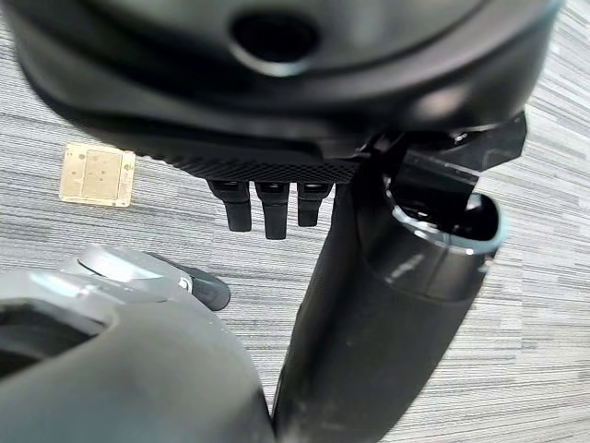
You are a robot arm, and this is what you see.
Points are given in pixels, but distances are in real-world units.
From the spot at pixel <136, 395> to the spot at pixel <483, 395> it is 37in.
In this image, the depth of the spot at pixel <136, 395> is roughly 4in.
The depth of the spot at pixel <248, 293> is 23in.
From the viewpoint of this photo, the spot at pixel <483, 395> is 30in away.
In the depth comparison of the spot at pixel <164, 394> and the spot at pixel <356, 230>, the closer one is the spot at pixel <356, 230>.
Measured from the camera, the spot at pixel <487, 427> is 31in away.
The distance separating the spot at pixel <356, 230> and the spot at pixel <123, 42> is roughly 2in.
